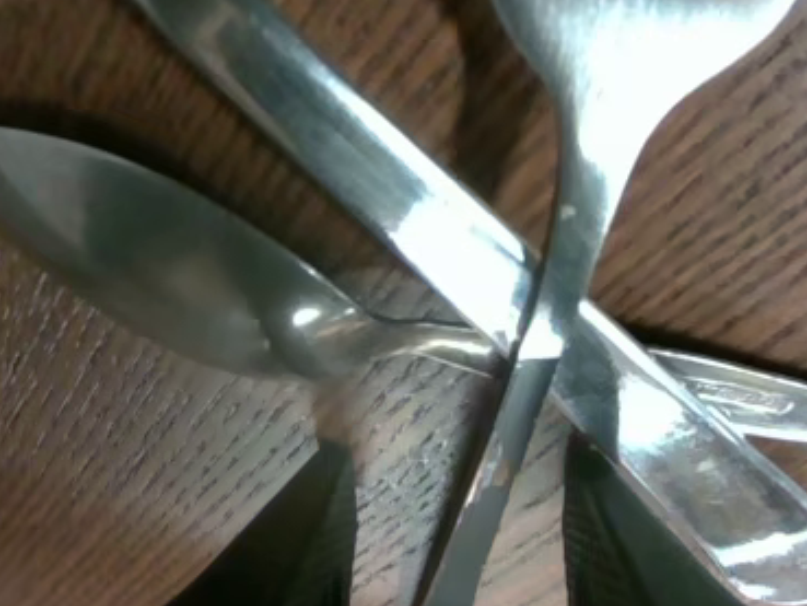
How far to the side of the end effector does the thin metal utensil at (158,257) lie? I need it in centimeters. Left 3.0 cm
